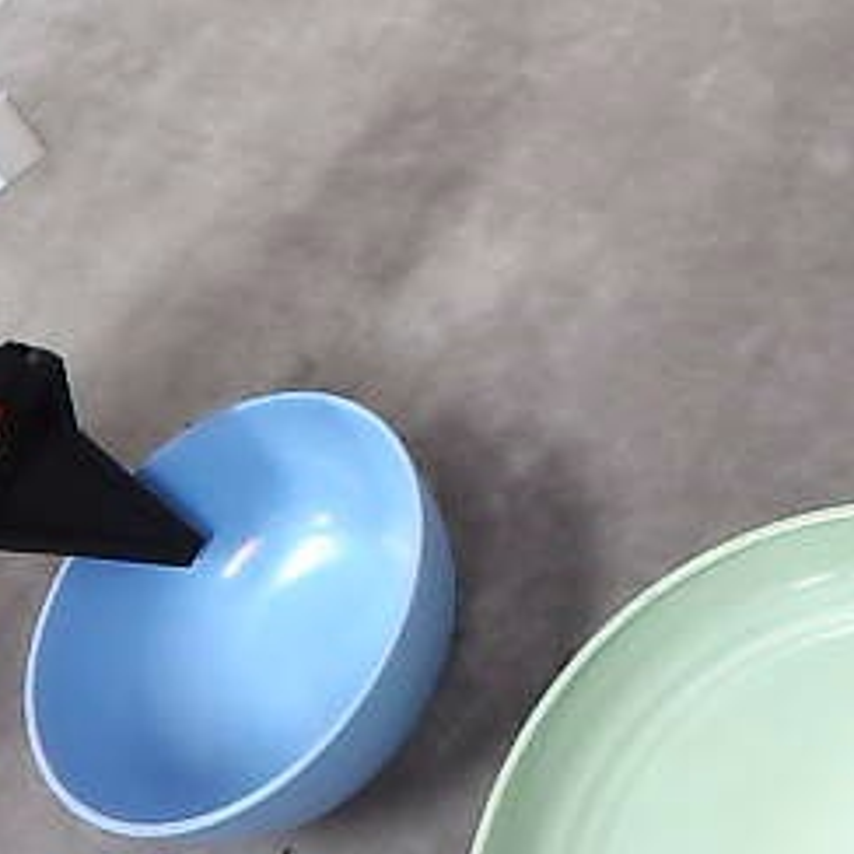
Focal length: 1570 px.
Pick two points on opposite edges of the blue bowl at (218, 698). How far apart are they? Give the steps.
Actual size ~ 13.0 cm
Edge pixels: (95, 820), (402, 447)
Size in the image = sqrt((402 - 95)**2 + (820 - 447)**2) = 483 px
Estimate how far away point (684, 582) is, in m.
0.401
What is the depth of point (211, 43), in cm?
70.2
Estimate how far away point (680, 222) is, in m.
0.506
